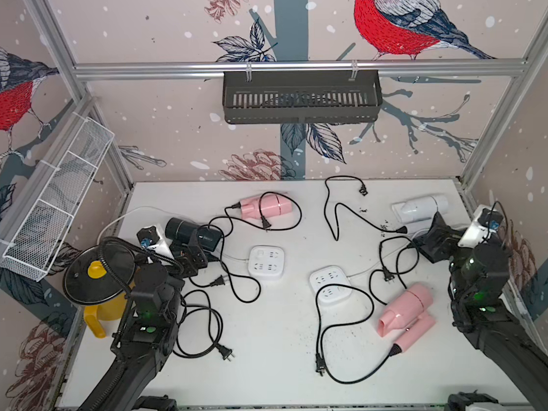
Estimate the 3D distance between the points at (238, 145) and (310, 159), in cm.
24.8
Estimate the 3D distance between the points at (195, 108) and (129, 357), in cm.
74.6
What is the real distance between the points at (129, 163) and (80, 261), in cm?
41.0
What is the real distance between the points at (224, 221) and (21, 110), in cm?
56.8
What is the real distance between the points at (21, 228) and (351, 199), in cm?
90.4
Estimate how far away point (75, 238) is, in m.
0.99
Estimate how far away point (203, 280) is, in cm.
98.9
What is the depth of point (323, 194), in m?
1.19
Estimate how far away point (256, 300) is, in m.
0.94
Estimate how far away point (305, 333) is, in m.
0.89
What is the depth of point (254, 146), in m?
1.18
